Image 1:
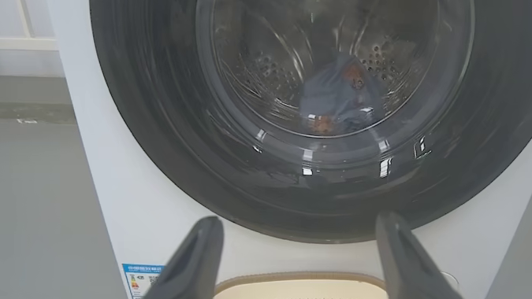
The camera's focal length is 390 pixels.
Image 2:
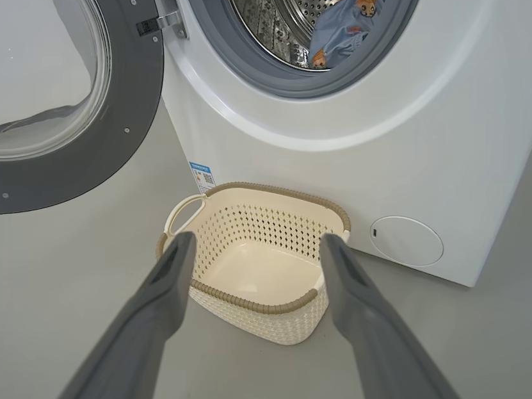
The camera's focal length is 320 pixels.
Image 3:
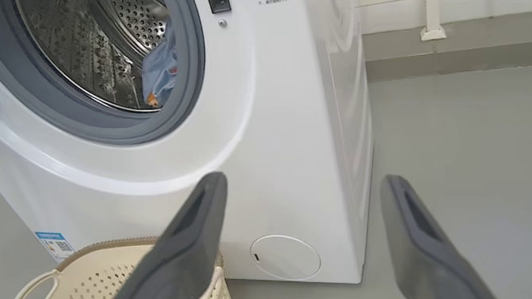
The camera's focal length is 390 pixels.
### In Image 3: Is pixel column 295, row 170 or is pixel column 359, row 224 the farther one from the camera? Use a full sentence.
Ranking pixel column 295, row 170 and pixel column 359, row 224 by depth, the farther comes out as pixel column 359, row 224.

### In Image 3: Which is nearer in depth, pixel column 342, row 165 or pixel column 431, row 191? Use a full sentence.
Of pixel column 342, row 165 and pixel column 431, row 191, the lower depth value goes to pixel column 342, row 165.

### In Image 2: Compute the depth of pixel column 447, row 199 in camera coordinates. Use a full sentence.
The camera depth at pixel column 447, row 199 is 39.2 cm.

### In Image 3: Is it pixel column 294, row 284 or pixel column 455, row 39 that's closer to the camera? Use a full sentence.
Depth-wise, of pixel column 294, row 284 and pixel column 455, row 39, the nearer is pixel column 294, row 284.

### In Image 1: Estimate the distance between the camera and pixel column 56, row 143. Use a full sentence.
The range from the camera to pixel column 56, row 143 is 108.1 cm.

